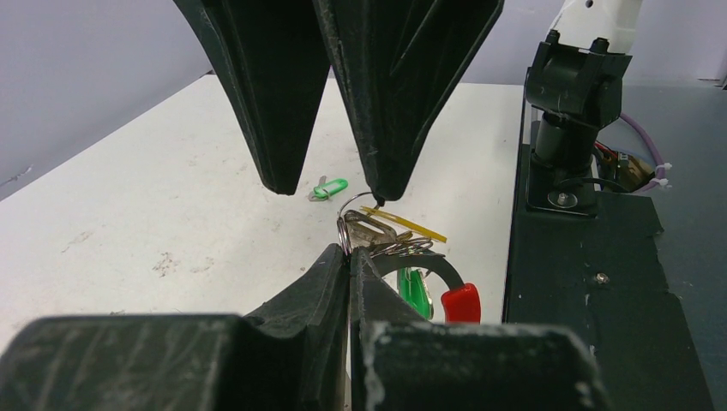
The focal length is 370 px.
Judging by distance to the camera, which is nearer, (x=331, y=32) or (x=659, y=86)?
(x=331, y=32)

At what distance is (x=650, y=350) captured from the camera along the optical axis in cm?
28.0

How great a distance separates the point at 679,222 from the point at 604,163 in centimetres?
11.7

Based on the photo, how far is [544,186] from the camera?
426 millimetres

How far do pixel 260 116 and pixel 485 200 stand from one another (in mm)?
346

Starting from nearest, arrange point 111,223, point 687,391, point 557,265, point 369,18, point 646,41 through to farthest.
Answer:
point 369,18
point 687,391
point 557,265
point 111,223
point 646,41

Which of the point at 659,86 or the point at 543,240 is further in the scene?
the point at 659,86

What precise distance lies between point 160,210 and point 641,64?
79.0 cm

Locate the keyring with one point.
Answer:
(461, 301)

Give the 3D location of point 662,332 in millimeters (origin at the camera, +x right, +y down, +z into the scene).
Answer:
(237, 97, 289)

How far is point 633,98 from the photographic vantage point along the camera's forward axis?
0.578 m

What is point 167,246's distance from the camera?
1.411 ft

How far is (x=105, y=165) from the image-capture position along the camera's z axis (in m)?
0.596

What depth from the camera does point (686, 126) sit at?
0.505 m

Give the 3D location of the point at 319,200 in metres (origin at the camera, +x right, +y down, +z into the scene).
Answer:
(-0.053, -0.012, 0.464)

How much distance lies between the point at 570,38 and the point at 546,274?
0.746ft

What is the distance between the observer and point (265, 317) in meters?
0.076

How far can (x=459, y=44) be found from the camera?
0.389 feet
